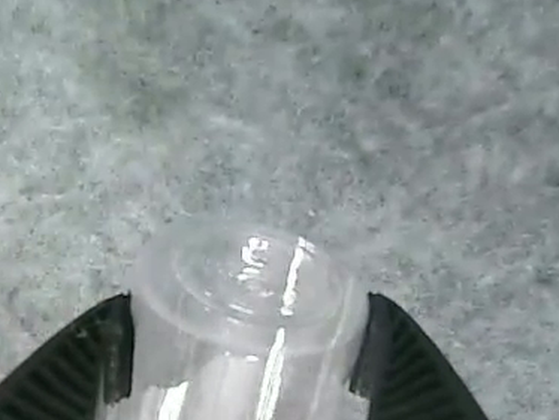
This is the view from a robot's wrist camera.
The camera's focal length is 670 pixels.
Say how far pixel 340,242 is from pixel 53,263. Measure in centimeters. Around 7.9 cm, point to point.
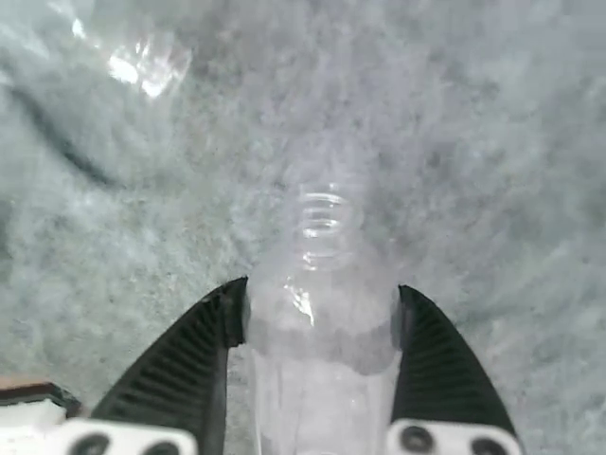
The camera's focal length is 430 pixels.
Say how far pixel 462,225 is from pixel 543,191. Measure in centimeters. Around 2.5 cm, point to point.
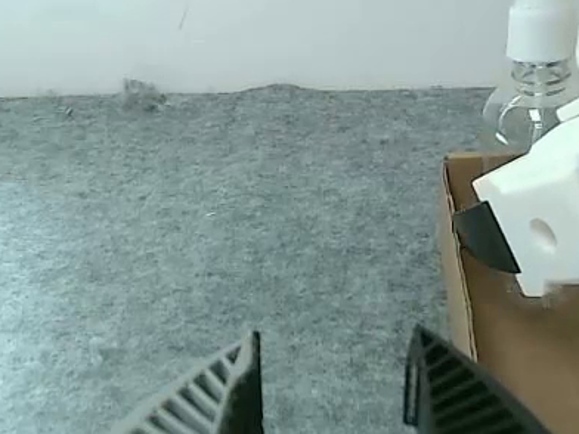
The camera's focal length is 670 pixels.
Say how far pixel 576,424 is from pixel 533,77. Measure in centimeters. Around 14.4 cm, point to point.
